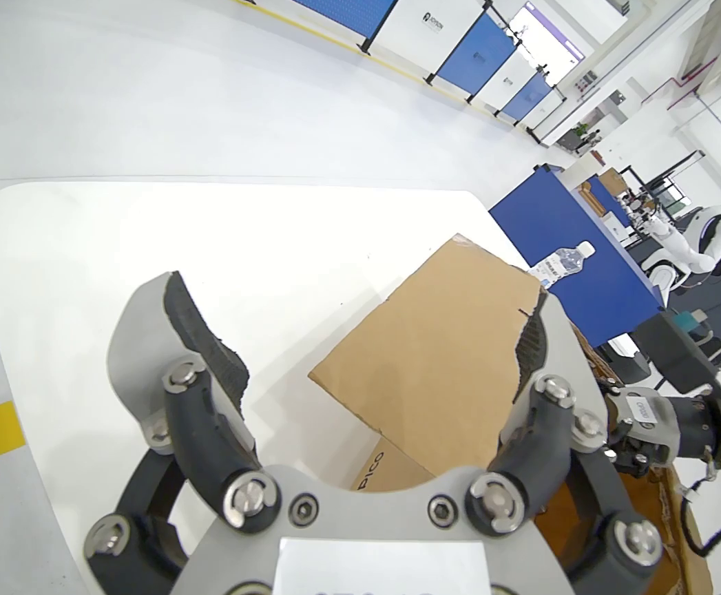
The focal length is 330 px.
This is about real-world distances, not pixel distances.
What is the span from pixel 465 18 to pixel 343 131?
283.5 centimetres

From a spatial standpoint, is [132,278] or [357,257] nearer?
[132,278]

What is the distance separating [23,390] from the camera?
202mm

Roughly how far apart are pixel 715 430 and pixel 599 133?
7851 mm

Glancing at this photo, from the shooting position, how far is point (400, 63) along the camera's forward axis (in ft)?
11.761

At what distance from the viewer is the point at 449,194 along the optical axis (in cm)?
82.7

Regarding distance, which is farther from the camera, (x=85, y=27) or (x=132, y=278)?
(x=85, y=27)

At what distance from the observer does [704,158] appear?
4969 mm

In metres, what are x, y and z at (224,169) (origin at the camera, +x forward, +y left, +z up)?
(1.312, 0.552, 0.519)

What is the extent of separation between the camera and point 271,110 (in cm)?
171.6

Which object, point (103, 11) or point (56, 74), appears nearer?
point (56, 74)

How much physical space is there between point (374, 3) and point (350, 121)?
5.216 feet

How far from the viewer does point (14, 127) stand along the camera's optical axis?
883 mm

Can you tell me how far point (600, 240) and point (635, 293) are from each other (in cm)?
19.6

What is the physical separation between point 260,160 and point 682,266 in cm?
240.6

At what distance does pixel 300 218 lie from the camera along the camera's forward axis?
0.441 metres

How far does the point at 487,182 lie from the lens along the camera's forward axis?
3.323 m

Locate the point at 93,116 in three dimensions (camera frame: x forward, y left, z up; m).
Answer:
(1.060, 0.909, 0.610)

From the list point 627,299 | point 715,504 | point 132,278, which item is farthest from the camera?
point 715,504

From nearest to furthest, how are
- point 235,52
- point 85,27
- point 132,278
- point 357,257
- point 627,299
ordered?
point 132,278
point 357,257
point 627,299
point 85,27
point 235,52

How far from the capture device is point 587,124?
5966 mm

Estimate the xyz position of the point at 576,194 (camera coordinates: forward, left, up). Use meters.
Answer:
(1.098, -0.757, 0.360)

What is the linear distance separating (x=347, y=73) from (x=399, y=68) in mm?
1396
